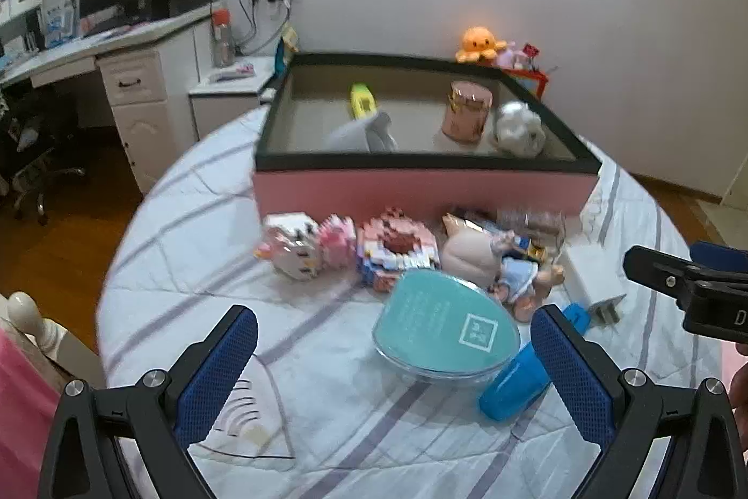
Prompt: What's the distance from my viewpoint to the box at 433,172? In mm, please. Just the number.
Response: 219

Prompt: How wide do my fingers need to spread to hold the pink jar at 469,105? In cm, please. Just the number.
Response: 4.2

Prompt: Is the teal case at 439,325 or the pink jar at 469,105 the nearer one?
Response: teal case

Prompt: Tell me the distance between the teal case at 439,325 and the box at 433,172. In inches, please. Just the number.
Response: 4.2

